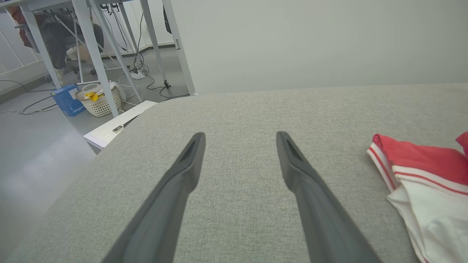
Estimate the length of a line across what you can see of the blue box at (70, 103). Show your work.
True span ≈ 21.0 cm
Edges: (62, 87), (76, 114)
Span in the image = √((76 - 62)² + (114 - 87)²) = 30 px
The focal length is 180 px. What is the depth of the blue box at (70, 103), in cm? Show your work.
Depth = focal length × true span / span in the image = 180 × 21.0 / 30 = 126.0 cm
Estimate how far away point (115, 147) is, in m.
0.319
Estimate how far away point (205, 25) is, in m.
0.513
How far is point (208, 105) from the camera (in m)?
0.376
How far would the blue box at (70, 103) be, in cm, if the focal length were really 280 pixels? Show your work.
Depth = focal length × true span / span in the image = 280 × 21.0 / 30 = 196.0 cm
